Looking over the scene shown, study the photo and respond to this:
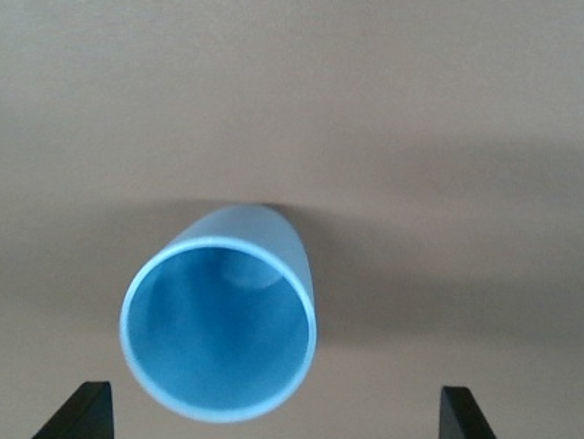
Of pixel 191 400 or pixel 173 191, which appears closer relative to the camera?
pixel 191 400

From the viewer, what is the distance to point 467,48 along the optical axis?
291 millimetres

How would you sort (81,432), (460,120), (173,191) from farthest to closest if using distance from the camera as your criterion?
(173,191), (460,120), (81,432)

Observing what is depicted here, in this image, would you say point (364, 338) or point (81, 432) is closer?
point (81, 432)

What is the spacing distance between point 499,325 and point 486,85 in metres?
0.14

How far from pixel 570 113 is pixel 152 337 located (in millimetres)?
245

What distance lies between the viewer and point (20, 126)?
317 mm

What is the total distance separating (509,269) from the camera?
12.74 inches

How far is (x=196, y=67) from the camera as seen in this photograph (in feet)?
0.99

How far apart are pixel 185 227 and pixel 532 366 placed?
0.23m

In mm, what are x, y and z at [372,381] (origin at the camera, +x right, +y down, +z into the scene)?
(50, 101, 350)

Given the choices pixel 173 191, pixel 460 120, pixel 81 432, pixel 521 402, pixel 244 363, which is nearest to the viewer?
pixel 81 432

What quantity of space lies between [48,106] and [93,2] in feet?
0.20

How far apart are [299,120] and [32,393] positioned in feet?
0.80

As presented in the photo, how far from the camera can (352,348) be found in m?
0.34

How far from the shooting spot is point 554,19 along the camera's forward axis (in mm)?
284

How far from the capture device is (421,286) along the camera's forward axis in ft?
1.08

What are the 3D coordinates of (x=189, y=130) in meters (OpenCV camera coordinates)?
(-0.057, -0.050, 0.312)

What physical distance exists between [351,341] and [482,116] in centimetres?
15.4

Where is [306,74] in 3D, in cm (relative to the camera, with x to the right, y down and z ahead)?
(0.8, -7.9, 30.0)

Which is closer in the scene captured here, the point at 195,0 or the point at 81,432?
the point at 81,432

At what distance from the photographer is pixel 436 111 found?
301 mm

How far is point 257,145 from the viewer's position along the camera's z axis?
12.29 inches
